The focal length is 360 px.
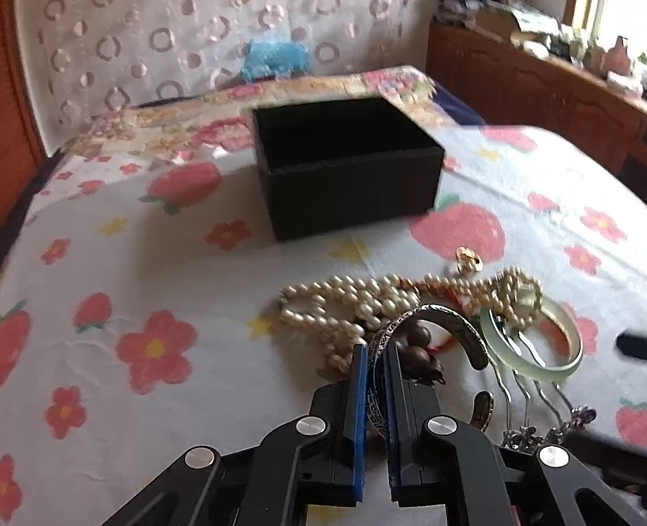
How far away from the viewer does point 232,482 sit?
0.218ft

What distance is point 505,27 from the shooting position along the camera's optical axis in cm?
129.3

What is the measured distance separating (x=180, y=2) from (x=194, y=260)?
6.355 ft

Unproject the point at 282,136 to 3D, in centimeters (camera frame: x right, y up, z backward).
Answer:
(-4.0, 11.4, -31.1)

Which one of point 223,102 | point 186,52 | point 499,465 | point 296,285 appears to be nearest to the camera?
point 499,465

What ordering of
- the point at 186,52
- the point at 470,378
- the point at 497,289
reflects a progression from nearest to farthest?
the point at 470,378, the point at 497,289, the point at 186,52

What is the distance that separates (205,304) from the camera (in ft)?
0.70

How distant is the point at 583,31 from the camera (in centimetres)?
121.1

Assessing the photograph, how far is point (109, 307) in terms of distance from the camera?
21.3 cm

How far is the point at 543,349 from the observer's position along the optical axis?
0.18 metres

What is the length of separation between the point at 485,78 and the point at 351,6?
86.8 centimetres

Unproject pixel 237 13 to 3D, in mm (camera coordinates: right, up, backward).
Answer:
(-521, 1353, -1578)

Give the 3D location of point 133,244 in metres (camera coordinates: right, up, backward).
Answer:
(-0.153, 0.015, -0.259)

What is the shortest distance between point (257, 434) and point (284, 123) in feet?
0.84

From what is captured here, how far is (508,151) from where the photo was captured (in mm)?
357

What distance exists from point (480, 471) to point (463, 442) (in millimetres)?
10

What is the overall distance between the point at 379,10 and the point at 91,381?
221.6cm

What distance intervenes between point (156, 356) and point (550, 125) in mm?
1631

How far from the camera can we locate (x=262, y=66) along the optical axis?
1770 mm

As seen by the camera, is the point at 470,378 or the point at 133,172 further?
the point at 133,172

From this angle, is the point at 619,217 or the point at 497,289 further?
the point at 619,217

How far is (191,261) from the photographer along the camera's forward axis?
0.794 ft

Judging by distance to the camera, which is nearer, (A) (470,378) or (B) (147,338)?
(A) (470,378)
